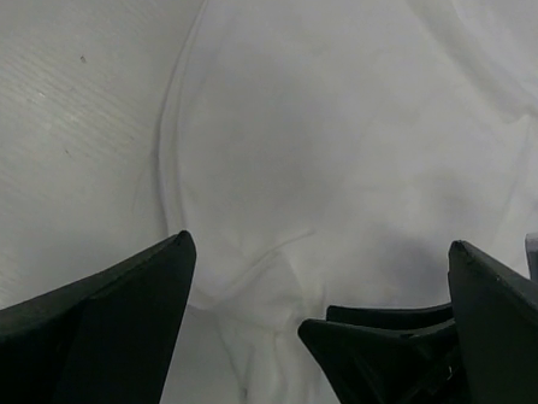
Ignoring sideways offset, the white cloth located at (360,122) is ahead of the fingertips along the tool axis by 20cm.
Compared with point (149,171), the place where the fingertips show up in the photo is lower.
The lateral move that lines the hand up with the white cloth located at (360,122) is 2cm right.
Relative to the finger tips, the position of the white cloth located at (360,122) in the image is higher.
